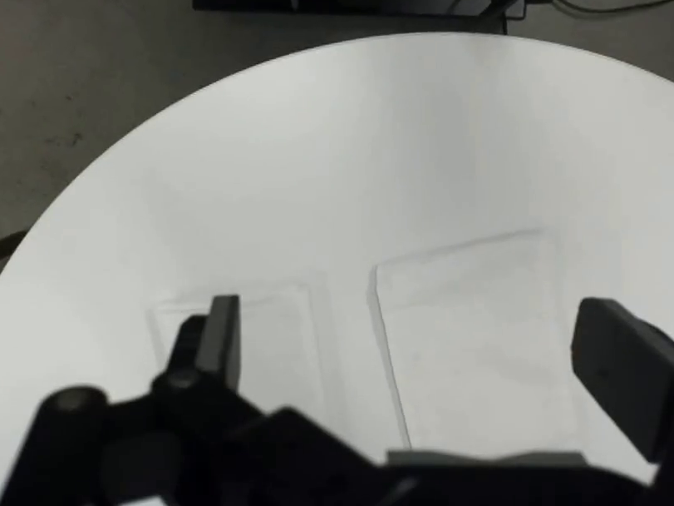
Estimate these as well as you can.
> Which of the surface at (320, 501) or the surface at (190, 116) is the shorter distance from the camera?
The surface at (320, 501)
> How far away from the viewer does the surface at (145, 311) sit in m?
0.543 metres
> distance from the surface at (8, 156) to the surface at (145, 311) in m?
0.993 metres
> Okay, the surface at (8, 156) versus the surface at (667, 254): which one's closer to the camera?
The surface at (667, 254)
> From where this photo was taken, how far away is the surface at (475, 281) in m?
0.544 metres
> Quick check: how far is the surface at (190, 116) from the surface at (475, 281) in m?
0.286 metres
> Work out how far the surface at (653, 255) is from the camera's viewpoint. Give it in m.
0.543 metres
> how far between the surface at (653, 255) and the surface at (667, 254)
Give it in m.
0.012 metres
